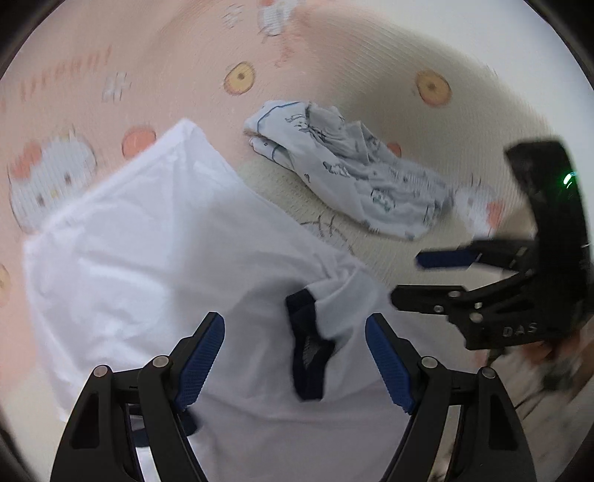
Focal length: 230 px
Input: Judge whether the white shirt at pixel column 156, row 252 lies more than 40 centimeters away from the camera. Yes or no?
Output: no
